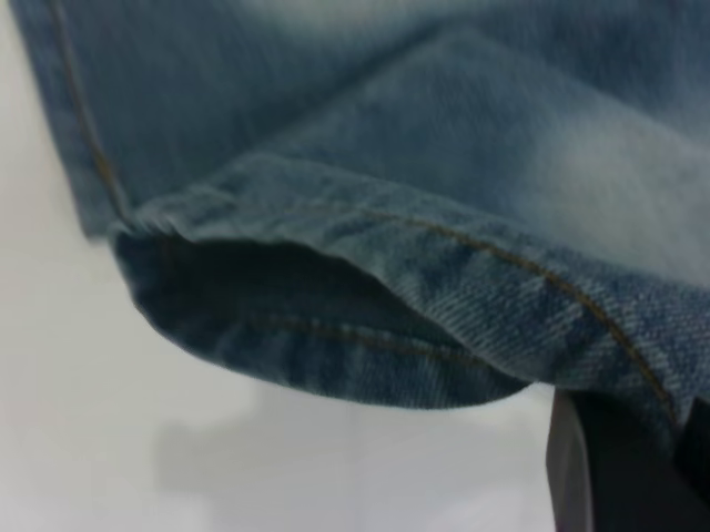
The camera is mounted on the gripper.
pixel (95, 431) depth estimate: 0.283 metres
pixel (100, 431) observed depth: 0.284 metres
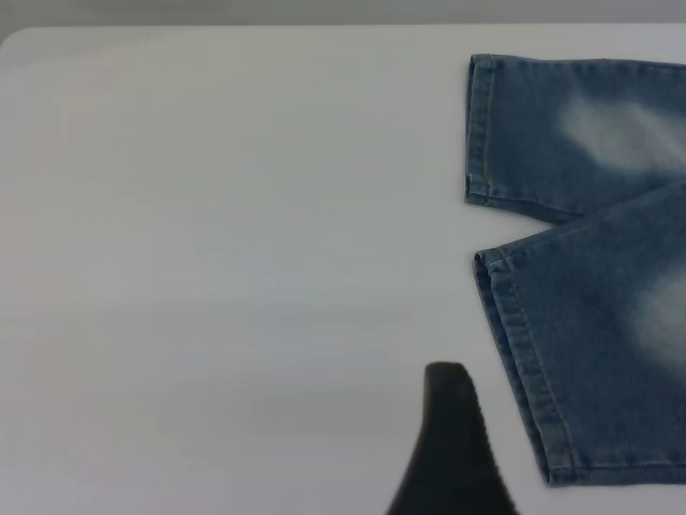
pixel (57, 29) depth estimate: 0.700 metres
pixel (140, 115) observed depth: 0.623 metres
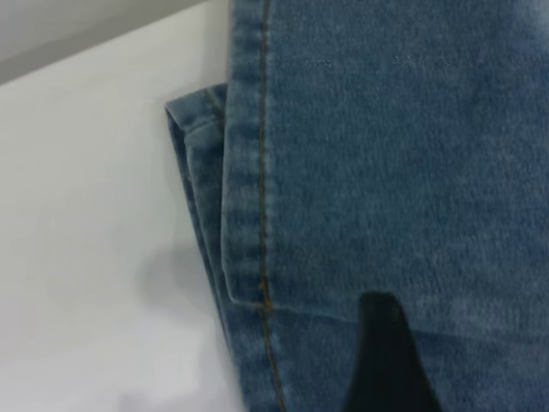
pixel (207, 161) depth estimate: 0.240 metres
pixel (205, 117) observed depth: 0.243 metres
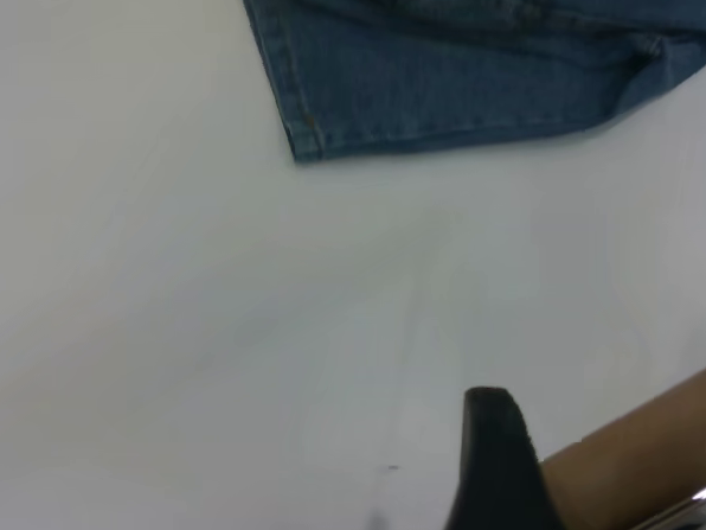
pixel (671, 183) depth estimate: 0.452 metres
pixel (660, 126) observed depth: 0.463 metres
